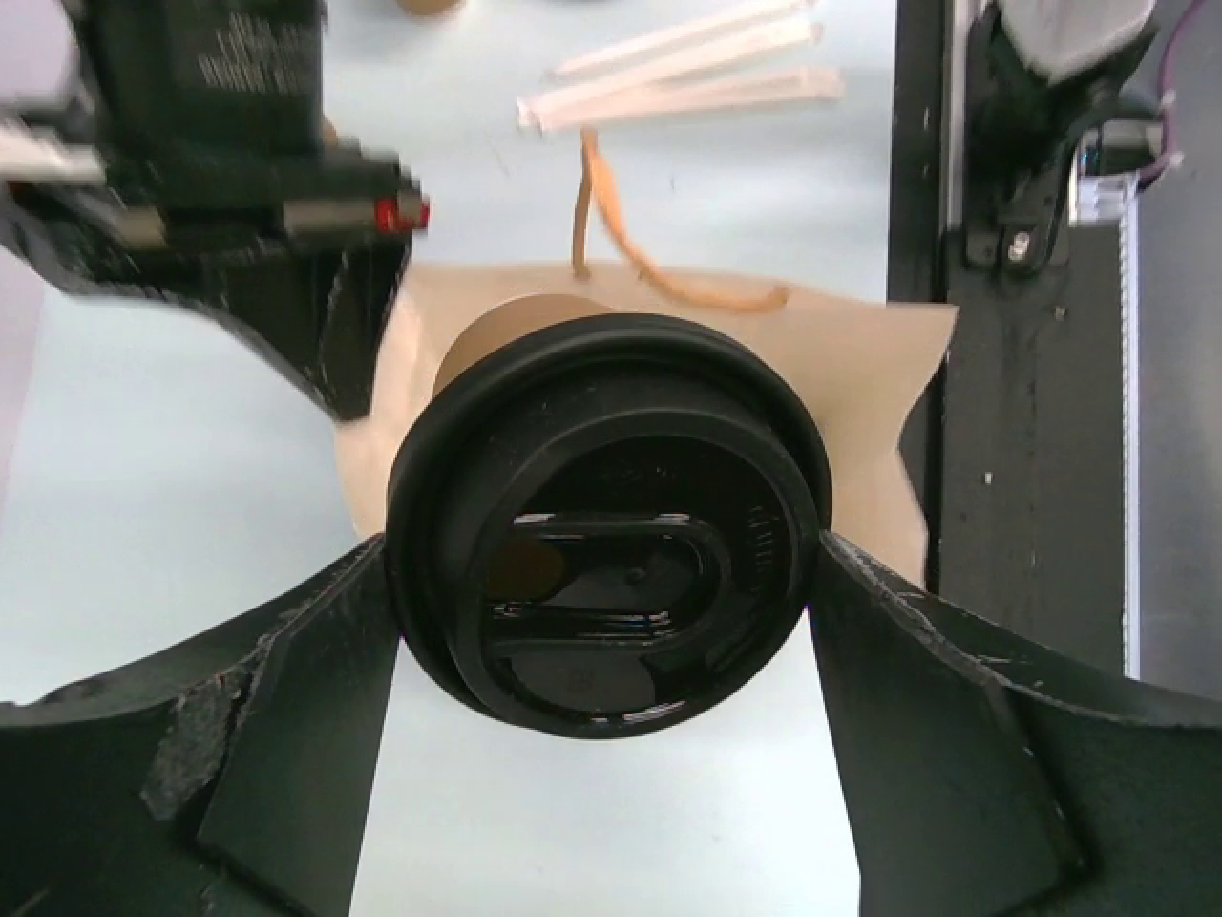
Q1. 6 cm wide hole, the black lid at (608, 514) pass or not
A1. No

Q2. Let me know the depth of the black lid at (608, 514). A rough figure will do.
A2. 5 in

